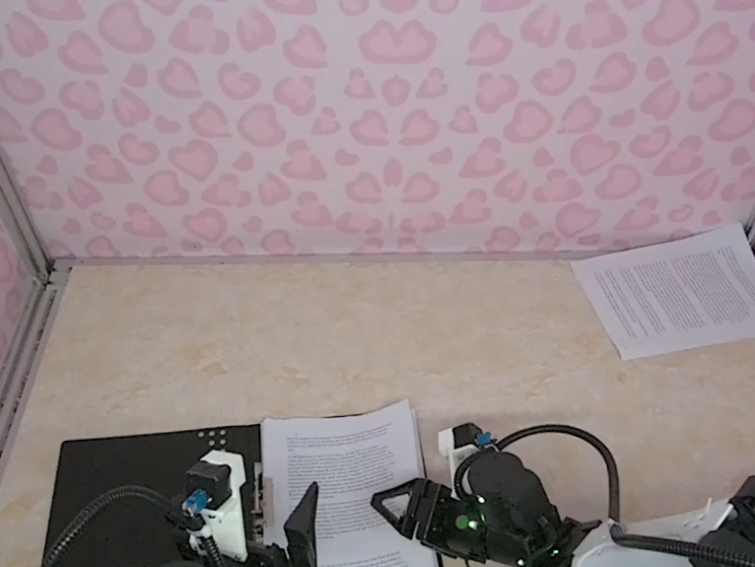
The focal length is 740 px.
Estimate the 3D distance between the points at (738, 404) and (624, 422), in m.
0.17
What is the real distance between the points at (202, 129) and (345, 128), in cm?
21.0
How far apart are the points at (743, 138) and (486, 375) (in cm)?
52.2
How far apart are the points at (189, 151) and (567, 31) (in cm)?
56.1
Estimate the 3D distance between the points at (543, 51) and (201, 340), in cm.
64.3
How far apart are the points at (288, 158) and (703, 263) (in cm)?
70.5
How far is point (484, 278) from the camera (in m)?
1.22
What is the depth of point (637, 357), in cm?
111.0
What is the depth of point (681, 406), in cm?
105.0
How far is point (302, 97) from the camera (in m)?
1.05
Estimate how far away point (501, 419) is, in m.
1.03
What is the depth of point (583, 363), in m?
1.10
